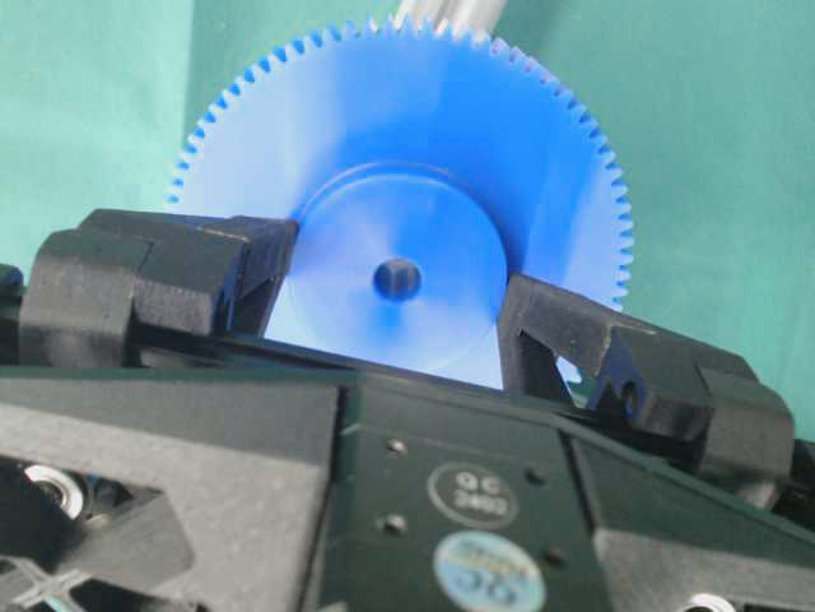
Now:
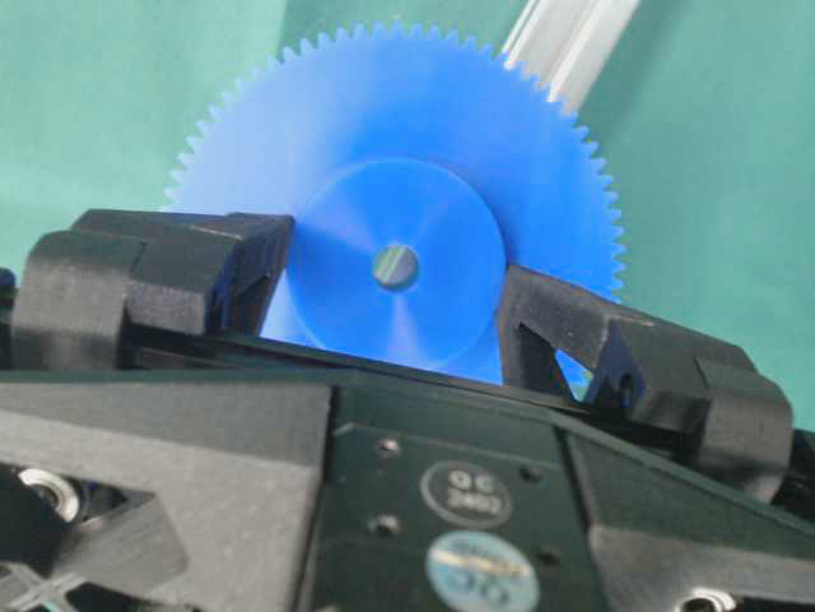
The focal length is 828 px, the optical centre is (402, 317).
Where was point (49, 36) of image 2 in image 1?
out of view
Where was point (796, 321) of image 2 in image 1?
[752, 210]
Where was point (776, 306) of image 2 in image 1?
[729, 195]
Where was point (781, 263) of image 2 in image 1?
[731, 149]
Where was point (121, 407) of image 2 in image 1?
moved
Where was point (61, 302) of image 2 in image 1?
moved
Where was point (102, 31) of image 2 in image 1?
out of view
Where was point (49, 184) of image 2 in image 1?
out of view
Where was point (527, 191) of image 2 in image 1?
[380, 57]
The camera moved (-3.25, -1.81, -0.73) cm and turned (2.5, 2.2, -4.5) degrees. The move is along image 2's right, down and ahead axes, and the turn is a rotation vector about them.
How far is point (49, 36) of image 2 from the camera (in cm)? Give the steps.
Match in image 1: out of view, so can't triangulate
Depth ≈ 28.1 cm
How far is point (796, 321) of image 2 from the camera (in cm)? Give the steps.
Match in image 1: (752, 210)
Lens distortion: small
With the camera's turn undone = (752, 210) rotated by (-2.5, -2.2, 4.5) degrees = (720, 274)
Parallax in x = 720 − 796 = -76 px
Pixels from centre = 720 − 402 = 318 px
Depth = (focal length × move right − pixels from centre × move ahead) / parallax = (828 × (-3.25) − 318 × (-0.73)) / (-76) = (-2691 − (-232.14)) / (-76) = -2458.86 / (-76) = 32.4 cm
